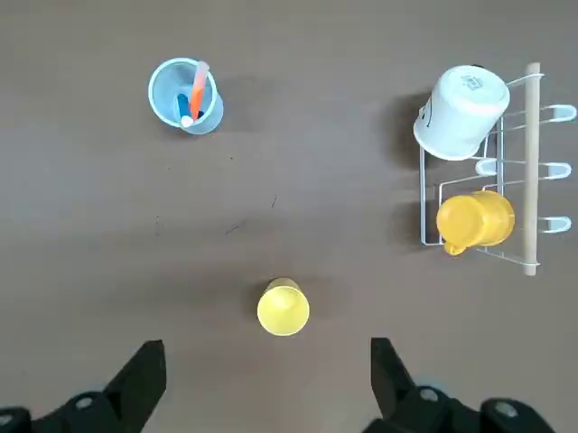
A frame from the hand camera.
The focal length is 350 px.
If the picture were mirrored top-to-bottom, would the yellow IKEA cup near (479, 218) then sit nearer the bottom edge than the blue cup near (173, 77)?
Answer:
No.
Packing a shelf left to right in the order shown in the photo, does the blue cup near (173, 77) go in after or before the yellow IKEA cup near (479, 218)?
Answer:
Before.
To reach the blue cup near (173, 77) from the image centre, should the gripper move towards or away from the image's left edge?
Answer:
Towards.
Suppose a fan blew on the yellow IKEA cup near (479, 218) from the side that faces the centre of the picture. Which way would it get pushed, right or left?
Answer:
Right.
